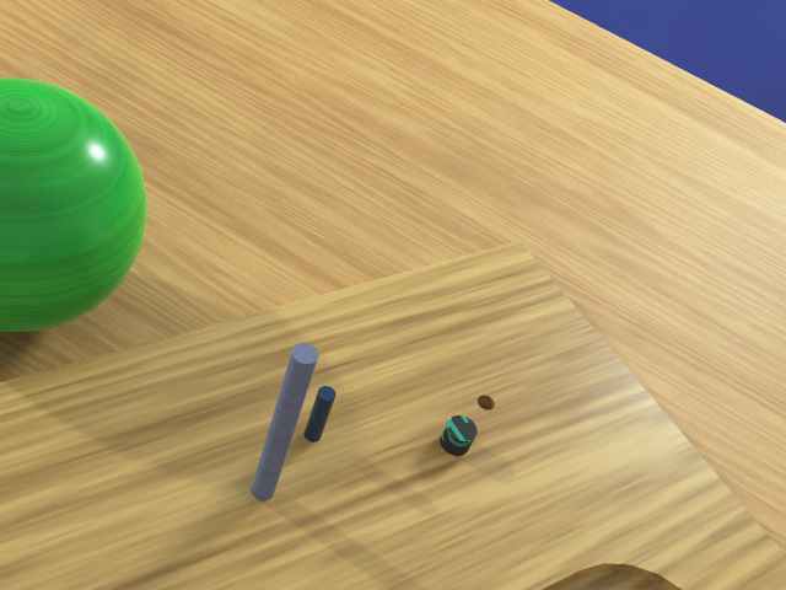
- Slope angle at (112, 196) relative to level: 52 degrees
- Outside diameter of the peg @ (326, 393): 5 mm
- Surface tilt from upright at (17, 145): 67 degrees
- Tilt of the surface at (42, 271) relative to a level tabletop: 77 degrees
